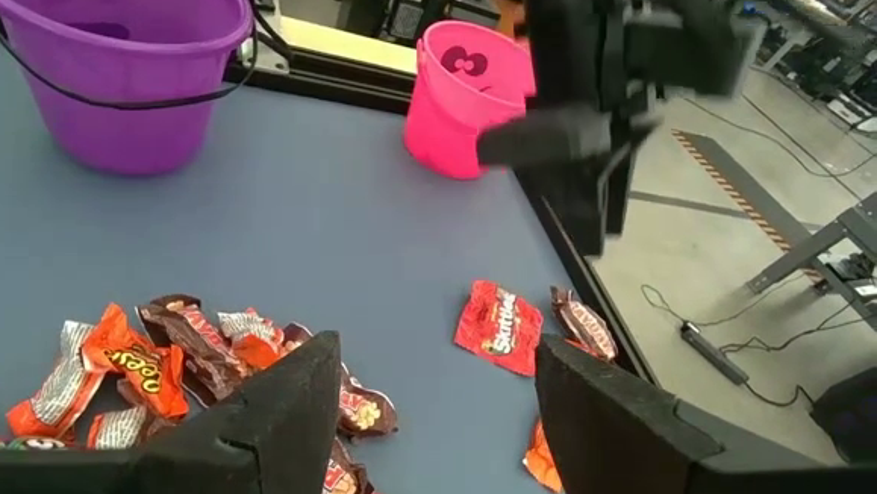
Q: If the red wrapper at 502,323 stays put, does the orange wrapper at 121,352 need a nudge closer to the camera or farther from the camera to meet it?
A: farther
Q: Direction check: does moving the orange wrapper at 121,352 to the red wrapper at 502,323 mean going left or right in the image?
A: right
